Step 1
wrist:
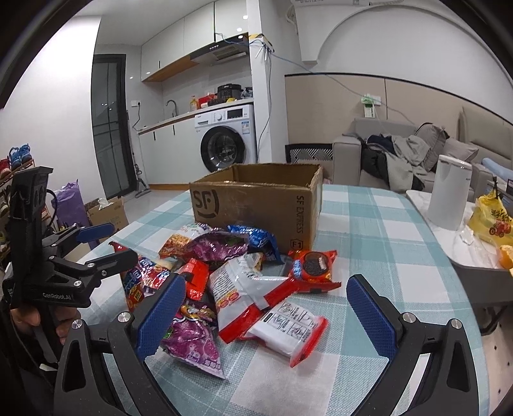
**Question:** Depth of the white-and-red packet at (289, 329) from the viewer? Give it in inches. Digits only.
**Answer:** 6.0

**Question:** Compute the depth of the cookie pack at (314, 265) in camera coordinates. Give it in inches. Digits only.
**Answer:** 8.9

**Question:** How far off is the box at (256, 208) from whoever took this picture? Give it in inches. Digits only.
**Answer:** 10.7

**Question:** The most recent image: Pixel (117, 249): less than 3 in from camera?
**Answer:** Nope

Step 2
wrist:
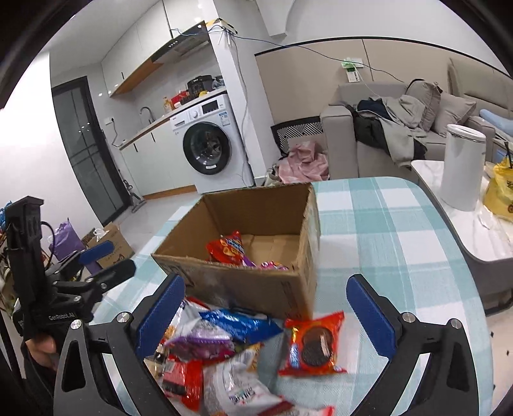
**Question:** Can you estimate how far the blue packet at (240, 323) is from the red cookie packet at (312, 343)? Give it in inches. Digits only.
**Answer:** 3.0

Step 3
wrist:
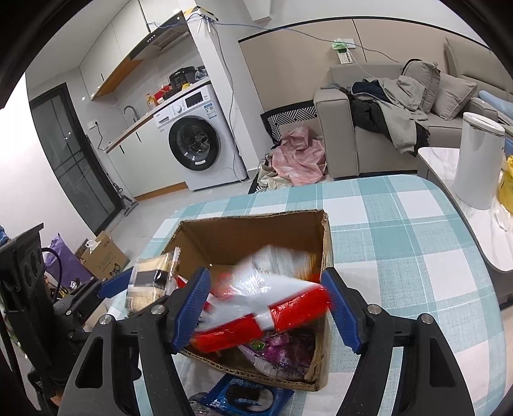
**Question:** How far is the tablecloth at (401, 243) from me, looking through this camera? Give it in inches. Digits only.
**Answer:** 9.5

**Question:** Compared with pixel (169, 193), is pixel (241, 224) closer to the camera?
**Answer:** Yep

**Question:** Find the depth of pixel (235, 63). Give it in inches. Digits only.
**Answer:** 54.8

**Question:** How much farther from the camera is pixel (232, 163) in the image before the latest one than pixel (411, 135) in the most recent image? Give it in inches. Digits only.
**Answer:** 41.3

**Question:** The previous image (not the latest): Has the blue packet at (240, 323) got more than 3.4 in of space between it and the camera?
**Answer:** Yep

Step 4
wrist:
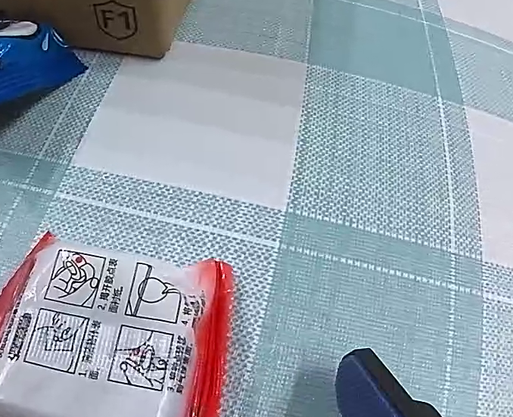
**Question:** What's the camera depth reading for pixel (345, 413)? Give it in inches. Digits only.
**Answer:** 4.3

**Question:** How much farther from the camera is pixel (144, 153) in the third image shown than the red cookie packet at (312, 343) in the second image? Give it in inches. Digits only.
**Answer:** 71.6

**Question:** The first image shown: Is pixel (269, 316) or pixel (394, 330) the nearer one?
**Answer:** pixel (394, 330)

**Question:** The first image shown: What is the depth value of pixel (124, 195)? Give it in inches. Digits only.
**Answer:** 98.9

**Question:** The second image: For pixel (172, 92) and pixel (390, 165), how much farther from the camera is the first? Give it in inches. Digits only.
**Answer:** 38.5

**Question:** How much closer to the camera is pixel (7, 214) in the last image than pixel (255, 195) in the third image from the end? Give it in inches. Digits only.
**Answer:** 6.6

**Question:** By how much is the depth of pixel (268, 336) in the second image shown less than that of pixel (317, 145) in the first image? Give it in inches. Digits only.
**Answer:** 81.7

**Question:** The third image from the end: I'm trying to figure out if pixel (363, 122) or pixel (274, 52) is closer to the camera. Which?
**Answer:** pixel (363, 122)

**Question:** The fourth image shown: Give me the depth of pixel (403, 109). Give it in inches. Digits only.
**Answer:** 7.4

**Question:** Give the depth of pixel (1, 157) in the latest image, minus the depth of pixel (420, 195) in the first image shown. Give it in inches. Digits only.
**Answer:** -22.5

